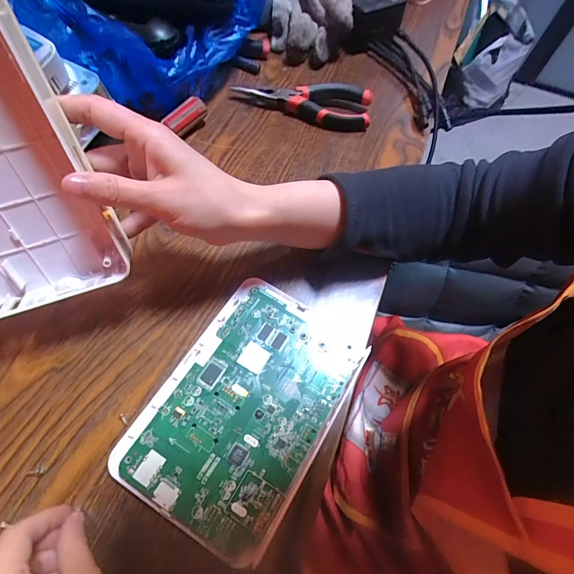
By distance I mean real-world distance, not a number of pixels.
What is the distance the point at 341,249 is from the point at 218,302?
116 millimetres

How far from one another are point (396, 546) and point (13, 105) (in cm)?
46.4

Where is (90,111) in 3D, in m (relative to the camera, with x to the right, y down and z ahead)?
(-0.115, -0.103, 0.203)

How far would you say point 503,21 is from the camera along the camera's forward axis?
1106mm

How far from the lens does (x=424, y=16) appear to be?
489 millimetres

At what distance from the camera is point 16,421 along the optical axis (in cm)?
24.1

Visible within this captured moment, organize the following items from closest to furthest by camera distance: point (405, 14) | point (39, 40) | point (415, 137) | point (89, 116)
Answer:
1. point (89, 116)
2. point (39, 40)
3. point (415, 137)
4. point (405, 14)

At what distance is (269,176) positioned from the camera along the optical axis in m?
0.36

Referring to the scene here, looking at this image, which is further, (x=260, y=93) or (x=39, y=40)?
(x=260, y=93)

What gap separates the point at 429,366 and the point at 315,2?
495 mm

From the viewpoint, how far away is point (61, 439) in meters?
0.24

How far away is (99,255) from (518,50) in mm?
1524

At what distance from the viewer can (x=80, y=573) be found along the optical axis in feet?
0.58

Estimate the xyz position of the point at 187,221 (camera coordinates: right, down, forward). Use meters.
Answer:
(-0.062, -0.041, 0.212)

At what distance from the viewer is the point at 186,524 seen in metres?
0.21

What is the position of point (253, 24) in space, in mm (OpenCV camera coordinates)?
(-41, -317, 421)

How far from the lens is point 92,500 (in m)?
0.22

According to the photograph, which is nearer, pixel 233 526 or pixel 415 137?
pixel 233 526

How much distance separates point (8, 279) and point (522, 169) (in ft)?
1.25

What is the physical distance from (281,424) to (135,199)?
179 mm

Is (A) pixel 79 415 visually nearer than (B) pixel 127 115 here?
No

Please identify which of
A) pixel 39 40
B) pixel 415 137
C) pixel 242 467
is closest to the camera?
pixel 242 467

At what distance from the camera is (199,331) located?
283 mm
